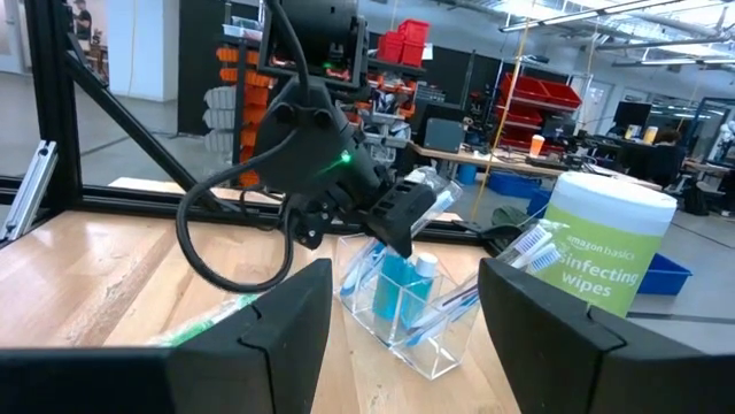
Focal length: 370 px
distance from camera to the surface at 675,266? It's 2747mm away.
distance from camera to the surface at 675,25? It's 4793mm away.
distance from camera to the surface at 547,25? It's 5065mm away.
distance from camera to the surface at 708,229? It's 4781mm away.
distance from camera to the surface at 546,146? It's 3046mm away.
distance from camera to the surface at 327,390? It's 337mm away.
